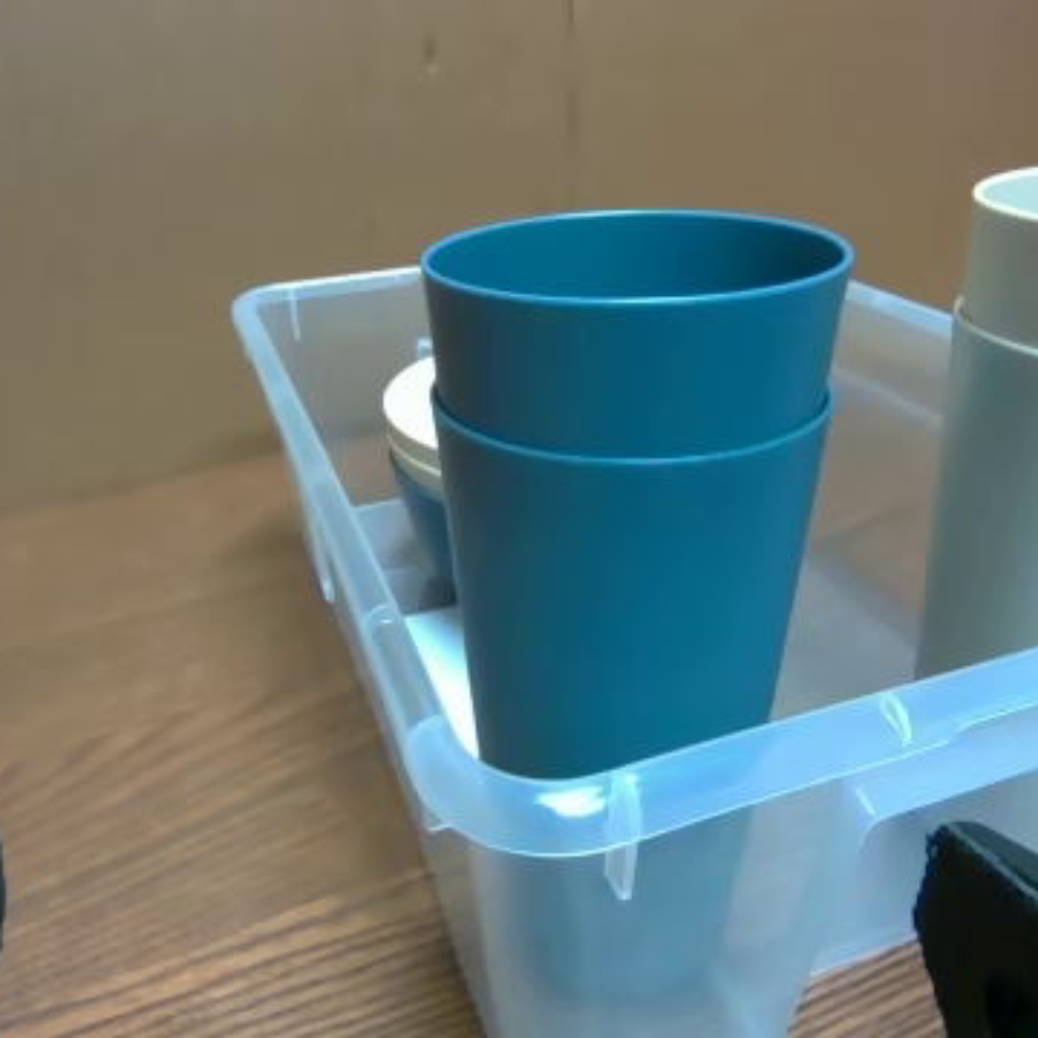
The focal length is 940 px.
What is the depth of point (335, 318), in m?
0.478
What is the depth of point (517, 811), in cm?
15.6
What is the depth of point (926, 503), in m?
0.404
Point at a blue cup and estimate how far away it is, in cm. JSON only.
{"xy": [632, 327], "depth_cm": 16.2}
